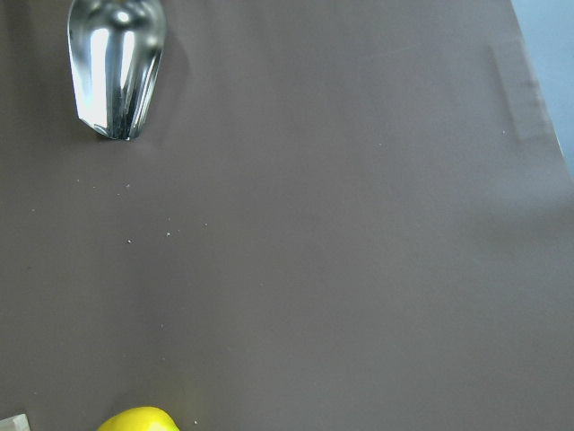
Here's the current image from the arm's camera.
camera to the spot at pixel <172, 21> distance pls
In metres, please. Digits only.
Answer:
0.425
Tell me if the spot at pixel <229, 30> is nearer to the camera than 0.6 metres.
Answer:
Yes
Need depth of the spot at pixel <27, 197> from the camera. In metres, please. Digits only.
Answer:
0.418
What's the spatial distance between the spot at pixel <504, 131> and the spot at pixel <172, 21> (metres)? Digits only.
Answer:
0.344
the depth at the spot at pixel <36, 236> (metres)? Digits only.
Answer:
0.413
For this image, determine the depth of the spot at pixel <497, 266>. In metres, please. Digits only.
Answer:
0.374
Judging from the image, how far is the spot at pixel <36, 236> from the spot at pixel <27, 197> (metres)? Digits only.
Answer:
0.042
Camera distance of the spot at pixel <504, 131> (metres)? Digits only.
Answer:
0.385
